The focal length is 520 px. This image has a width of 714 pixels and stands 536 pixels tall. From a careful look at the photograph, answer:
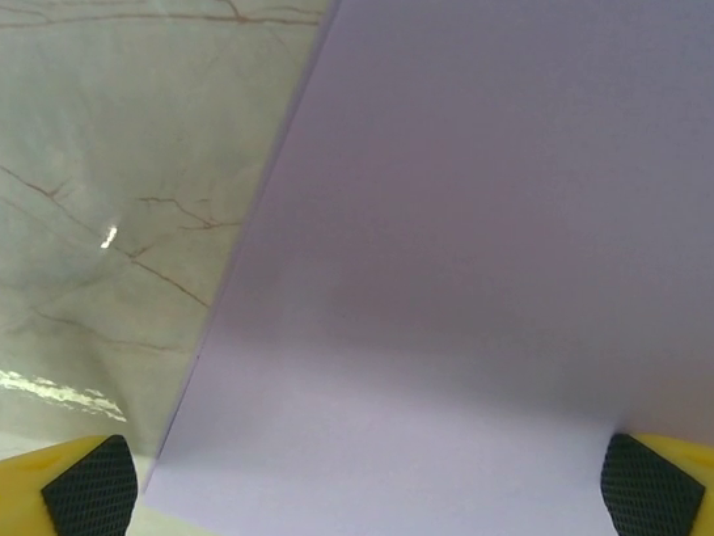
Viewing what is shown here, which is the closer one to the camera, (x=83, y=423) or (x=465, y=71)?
(x=465, y=71)

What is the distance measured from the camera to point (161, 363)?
0.293 feet

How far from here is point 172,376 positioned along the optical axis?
0.297 feet

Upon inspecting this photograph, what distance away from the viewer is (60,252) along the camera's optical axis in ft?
0.27

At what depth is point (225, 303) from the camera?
83mm

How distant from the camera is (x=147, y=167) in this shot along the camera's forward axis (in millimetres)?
74

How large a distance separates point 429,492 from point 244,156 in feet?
0.23

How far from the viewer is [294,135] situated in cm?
7.1

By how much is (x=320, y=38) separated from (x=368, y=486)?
7.9 centimetres

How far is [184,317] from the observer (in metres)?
0.09

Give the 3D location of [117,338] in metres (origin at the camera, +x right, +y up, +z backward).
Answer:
(-0.041, -0.012, -0.088)

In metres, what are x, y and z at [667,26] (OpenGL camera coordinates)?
(0.038, 0.029, -0.062)

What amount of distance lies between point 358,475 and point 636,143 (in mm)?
73

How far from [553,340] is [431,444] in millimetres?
29

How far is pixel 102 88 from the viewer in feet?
0.23

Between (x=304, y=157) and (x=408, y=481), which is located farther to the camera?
(x=408, y=481)

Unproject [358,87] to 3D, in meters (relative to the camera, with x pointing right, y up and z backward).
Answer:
(0.000, 0.024, -0.067)

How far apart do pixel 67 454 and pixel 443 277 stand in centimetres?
6.6

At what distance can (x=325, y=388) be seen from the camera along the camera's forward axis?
8.9cm
